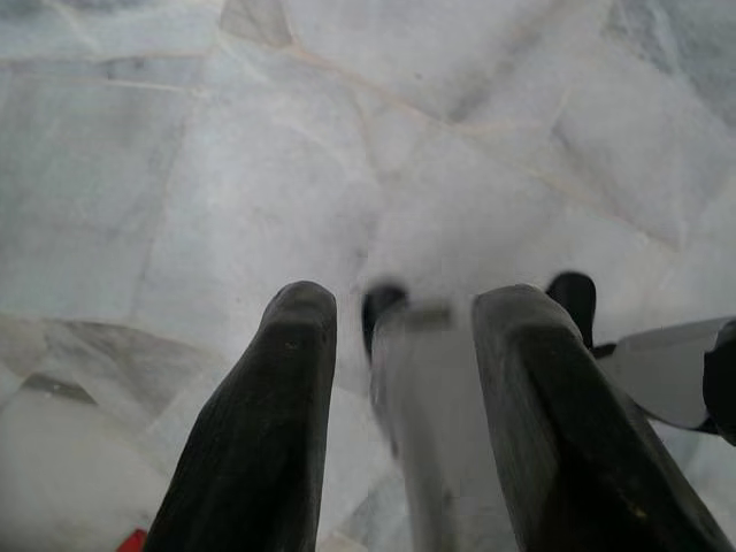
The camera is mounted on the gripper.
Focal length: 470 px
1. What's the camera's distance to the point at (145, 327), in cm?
63.8
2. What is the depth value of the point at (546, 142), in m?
0.630
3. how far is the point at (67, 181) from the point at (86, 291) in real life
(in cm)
15.1
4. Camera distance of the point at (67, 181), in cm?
62.4
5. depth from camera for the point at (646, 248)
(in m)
0.650
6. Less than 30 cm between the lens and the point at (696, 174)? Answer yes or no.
no
